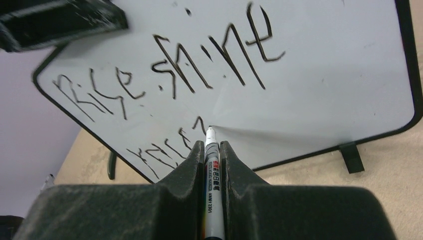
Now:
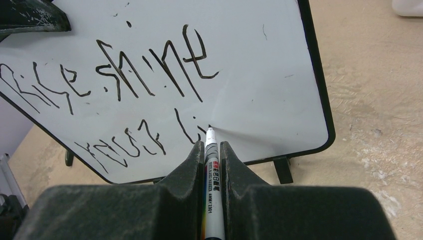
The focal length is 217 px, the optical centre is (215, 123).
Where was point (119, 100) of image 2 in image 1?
[174, 98]
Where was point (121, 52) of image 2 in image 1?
[178, 44]
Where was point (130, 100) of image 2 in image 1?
[186, 97]
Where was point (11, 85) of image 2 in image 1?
[68, 96]
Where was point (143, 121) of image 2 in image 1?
[199, 119]
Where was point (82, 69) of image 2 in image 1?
[137, 69]
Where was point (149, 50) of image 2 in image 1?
[209, 37]
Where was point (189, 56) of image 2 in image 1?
[253, 38]
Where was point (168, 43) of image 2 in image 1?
[230, 26]
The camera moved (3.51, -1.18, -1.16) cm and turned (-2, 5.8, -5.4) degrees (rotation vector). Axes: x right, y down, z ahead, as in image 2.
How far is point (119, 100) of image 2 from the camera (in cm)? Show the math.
Match in image 1: (174, 98)
Lens distortion: small
With the camera's turn undone = (174, 98) rotated by (2, -5.8, 5.4) degrees = (153, 85)
Parallax in x = 153 - 119 = 34 px
Pixels from centre = 153 - 215 = -62 px
Depth = (focal length * move right - pixels from centre * move ahead) / parallax = (217 * 3.51 - (-62) * (-1.16)) / 34 = (761.67 - 71.92) / 34 = 689.75 / 34 = 20.3 cm
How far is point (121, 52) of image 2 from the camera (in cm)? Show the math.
Match in image 1: (178, 44)
Lens distortion: small
With the camera's turn undone = (178, 44) rotated by (2, -5.8, 5.4) degrees = (163, 29)
Parallax in x = 163 - 121 = 42 px
Pixels from centre = 163 - 215 = -52 px
Depth = (focal length * move right - pixels from centre * move ahead) / parallax = (217 * 3.51 - (-52) * (-1.16)) / 42 = (761.67 - 60.32) / 42 = 701.35 / 42 = 16.7 cm
